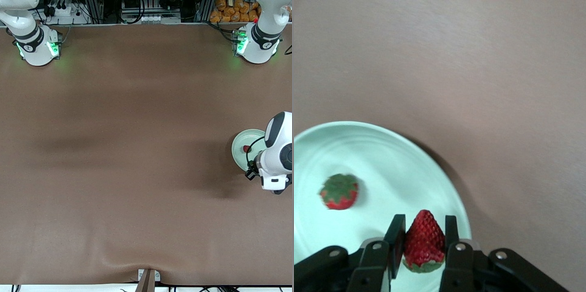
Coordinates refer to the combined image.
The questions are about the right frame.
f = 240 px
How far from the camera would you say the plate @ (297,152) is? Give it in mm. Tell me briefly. The camera is separated from the plate @ (297,152) by 212 mm.
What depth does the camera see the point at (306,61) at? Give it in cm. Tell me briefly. The range from the camera to the point at (306,61) is 21.3 cm.
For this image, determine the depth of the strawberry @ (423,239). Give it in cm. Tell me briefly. Measured from the camera, the strawberry @ (423,239) is 14.1 cm away.
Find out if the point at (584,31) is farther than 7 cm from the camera yes
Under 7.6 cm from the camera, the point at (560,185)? no
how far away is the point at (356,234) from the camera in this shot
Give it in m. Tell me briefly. The point at (356,234) appears at a camera distance of 0.235 m.
